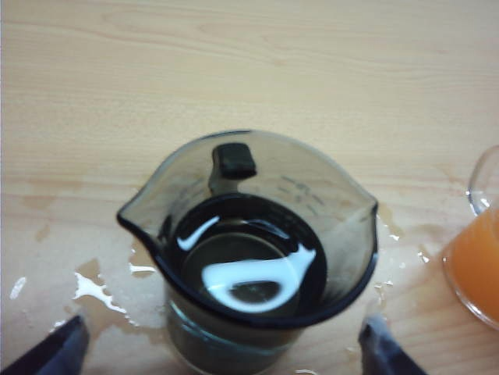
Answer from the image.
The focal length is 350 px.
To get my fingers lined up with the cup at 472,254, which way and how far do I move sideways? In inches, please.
right 3.9 inches
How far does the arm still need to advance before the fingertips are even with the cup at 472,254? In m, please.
0.053 meters
